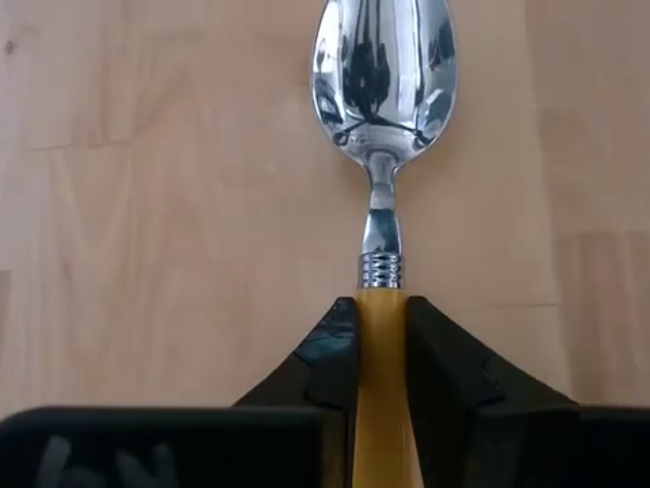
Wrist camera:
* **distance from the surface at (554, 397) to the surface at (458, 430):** 15 millimeters
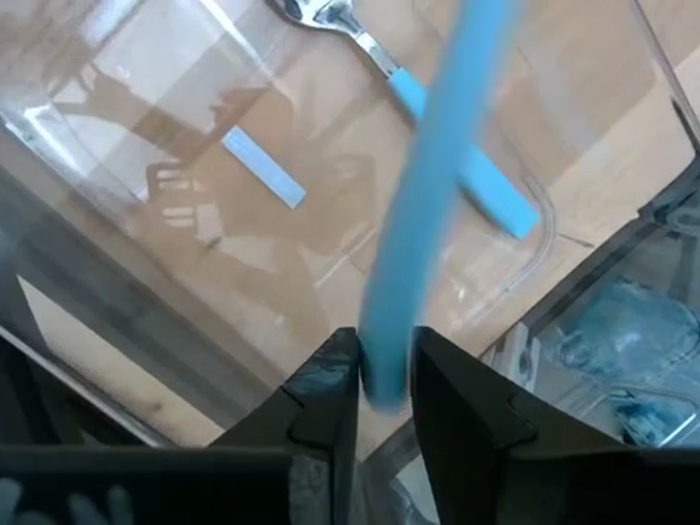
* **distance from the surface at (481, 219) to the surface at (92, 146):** 164 millimeters
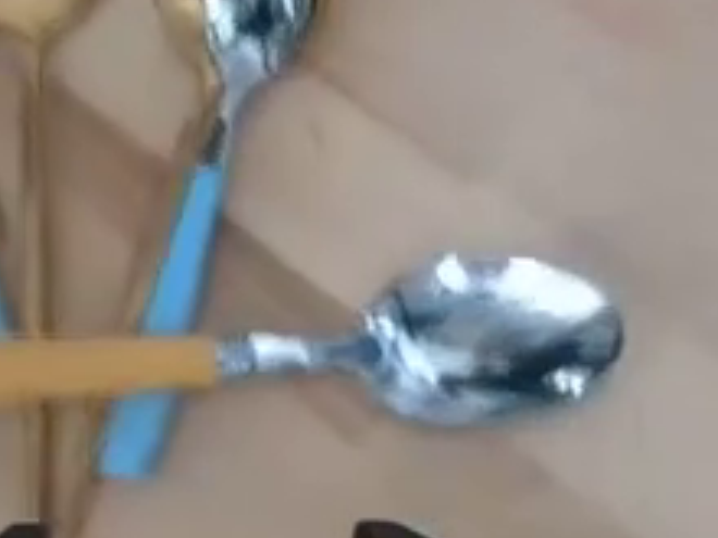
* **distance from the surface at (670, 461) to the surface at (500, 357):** 47 millimeters
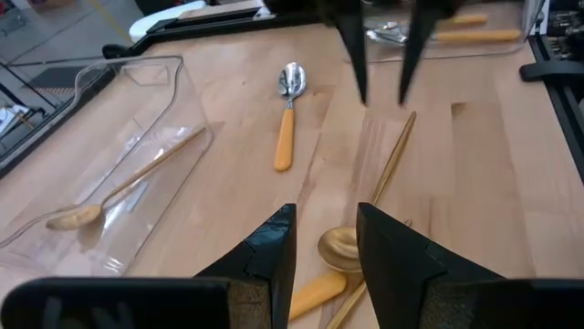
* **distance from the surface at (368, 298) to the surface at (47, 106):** 3280 millimeters
